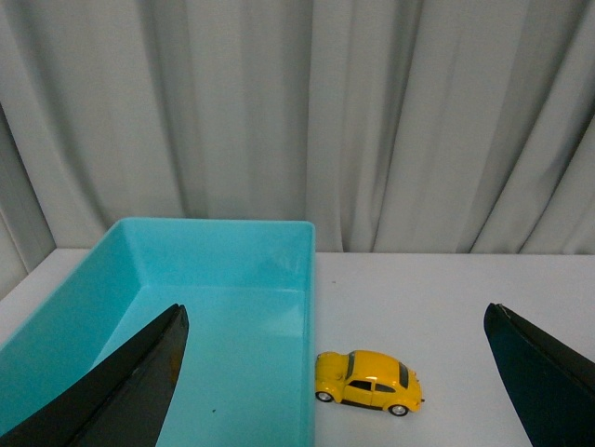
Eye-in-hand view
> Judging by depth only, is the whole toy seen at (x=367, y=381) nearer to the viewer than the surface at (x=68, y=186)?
yes
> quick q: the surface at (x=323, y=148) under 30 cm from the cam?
no
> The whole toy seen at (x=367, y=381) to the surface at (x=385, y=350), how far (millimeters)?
about 85 mm
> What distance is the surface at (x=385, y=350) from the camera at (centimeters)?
about 41.2 cm
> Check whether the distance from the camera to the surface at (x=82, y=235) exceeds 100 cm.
no
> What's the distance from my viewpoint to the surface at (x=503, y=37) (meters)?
about 0.407 m
